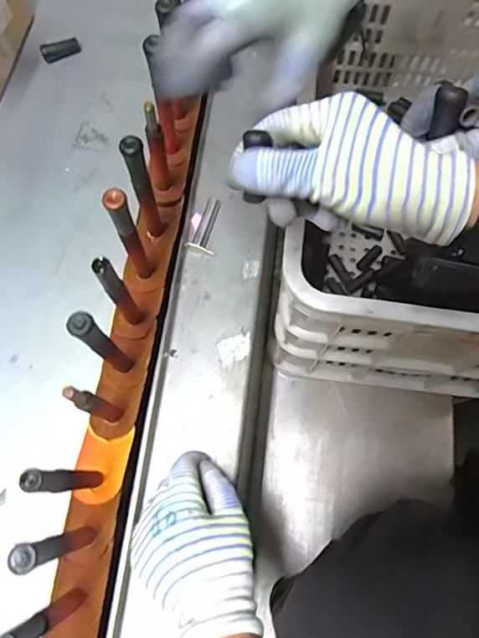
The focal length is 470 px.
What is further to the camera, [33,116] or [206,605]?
[33,116]

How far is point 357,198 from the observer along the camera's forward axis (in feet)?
0.98

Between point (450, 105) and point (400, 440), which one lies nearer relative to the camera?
point (450, 105)

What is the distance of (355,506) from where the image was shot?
0.62 m

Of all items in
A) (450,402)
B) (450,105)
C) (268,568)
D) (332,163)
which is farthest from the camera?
(450,402)

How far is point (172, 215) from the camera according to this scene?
21.22 inches

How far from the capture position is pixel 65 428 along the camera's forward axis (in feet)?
1.60

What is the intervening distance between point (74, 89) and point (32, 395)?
40.7 centimetres

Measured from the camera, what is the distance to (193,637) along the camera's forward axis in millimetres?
352

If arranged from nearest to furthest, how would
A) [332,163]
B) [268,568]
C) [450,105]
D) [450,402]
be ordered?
1. [332,163]
2. [450,105]
3. [268,568]
4. [450,402]

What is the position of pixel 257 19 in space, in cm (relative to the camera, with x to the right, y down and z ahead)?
(1.2, -19.8, 31.3)

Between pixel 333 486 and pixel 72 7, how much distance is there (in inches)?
29.03

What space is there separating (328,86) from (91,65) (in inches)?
15.65

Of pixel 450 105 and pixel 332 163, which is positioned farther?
pixel 450 105

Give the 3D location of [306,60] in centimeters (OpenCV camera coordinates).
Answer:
(4.8, -18.4, 33.8)

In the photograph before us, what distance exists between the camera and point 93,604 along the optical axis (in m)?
0.41

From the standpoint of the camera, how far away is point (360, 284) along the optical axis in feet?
2.27

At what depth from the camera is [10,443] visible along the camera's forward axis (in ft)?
1.57

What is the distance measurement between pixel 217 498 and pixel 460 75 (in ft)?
2.51

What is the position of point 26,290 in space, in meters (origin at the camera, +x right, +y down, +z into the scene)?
(-0.239, -0.032, 0.530)

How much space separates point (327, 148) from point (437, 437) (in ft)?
1.65

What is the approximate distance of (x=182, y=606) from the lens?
1.195 ft

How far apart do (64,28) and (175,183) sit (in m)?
0.31
